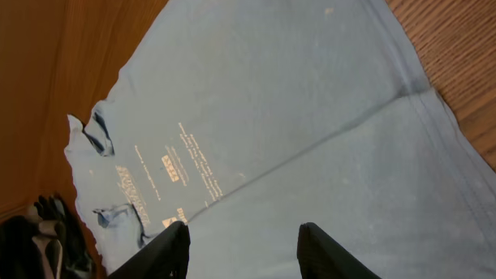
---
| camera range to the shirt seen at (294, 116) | 253 mm |
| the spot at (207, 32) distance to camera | 296 mm |
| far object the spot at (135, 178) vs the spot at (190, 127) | The spot at (135, 178) |
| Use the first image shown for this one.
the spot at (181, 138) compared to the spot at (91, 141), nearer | The spot at (181, 138) |
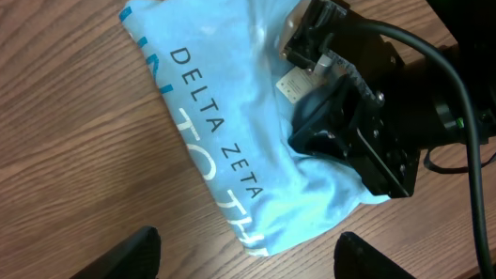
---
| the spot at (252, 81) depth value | 267 mm |
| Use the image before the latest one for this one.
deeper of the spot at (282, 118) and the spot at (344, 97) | The spot at (282, 118) |
